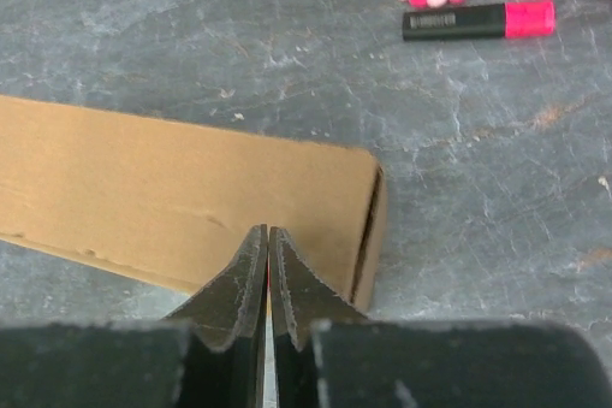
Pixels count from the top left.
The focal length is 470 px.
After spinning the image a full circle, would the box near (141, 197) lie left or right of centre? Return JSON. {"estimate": "left"}
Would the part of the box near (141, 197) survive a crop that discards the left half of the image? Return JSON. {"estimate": "no"}
